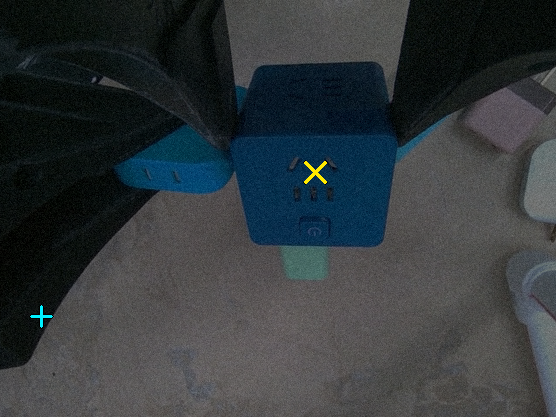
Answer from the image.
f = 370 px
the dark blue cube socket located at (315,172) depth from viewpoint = 137 mm
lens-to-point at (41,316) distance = 136 mm
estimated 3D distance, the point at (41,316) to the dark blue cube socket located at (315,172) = 112 mm
